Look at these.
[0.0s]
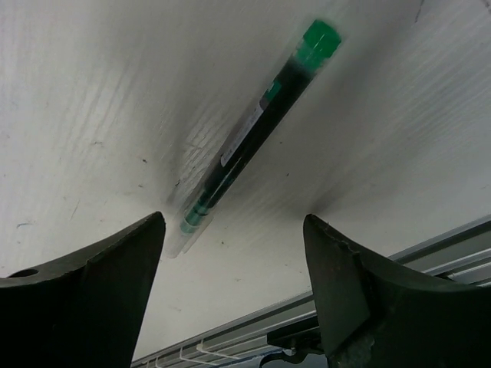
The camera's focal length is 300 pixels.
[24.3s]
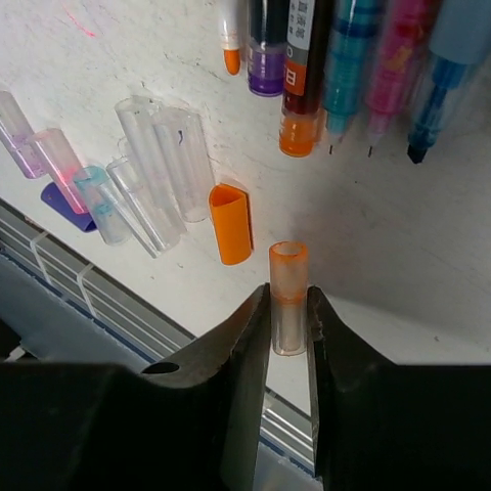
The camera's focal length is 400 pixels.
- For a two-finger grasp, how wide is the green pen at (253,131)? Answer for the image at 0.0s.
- 1.0cm
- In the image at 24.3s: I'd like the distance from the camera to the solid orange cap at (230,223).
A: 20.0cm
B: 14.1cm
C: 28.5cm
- B: 14.1cm
